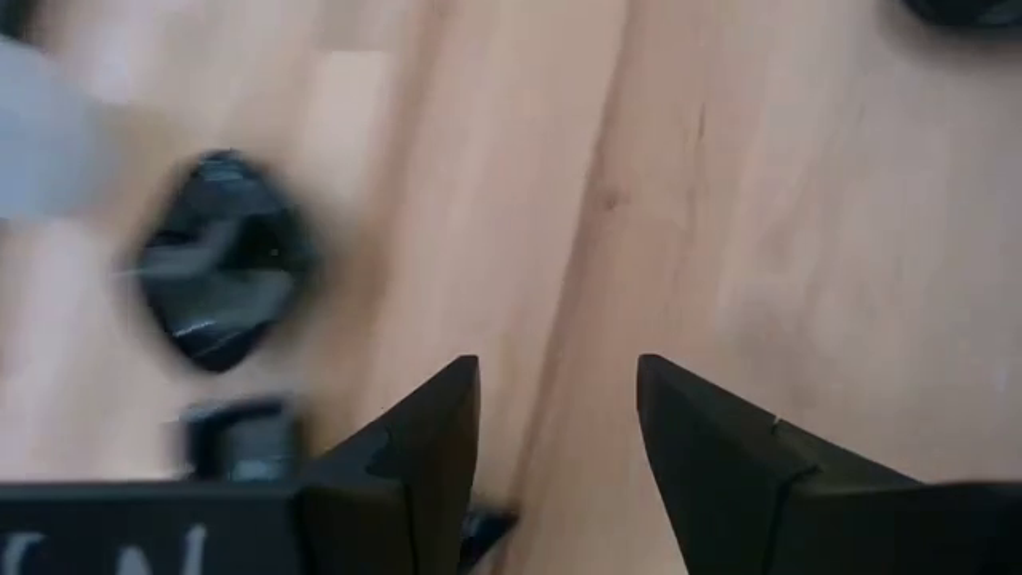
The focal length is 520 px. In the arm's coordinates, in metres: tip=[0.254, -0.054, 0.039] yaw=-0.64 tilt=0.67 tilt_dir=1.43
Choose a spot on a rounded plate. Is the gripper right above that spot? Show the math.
Rounded plate: at (224, 286)
Where the gripper would land: (608, 391)
Offset right in the image ≈ -0.143 m
Offset up in the image ≈ 0.040 m
Image right, in the arm's axes = (cos(yaw), sin(yaw)) = (cos(-0.64), sin(-0.64)) = (0.802, -0.597)
Image up, in the arm's axes = (-sin(yaw), cos(yaw)) = (0.597, 0.802)
Move = offset right × image right + offset up × image up = -0.143 × (0.802, -0.597) + 0.040 × (0.597, 0.802) = (-0.091, 0.117) m
Goal = tip + move = (0.254, -0.054) + (-0.091, 0.117) = (0.163, 0.063) m
Distance to move = √((-0.091)² + 0.117²) = 0.148 m
Lined up (within 0.02 m)? 0.148 ≥ 0.02, so no
